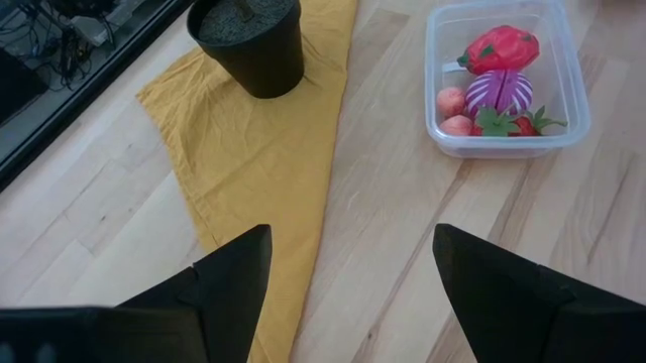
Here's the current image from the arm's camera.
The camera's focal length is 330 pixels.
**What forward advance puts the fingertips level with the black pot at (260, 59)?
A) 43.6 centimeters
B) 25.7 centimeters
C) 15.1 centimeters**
B) 25.7 centimeters

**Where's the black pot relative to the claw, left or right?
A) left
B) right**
A) left

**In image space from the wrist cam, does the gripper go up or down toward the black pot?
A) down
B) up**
B) up

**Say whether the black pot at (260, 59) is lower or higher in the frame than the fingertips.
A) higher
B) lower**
A) higher

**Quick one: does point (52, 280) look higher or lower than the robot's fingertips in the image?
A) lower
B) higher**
A) lower

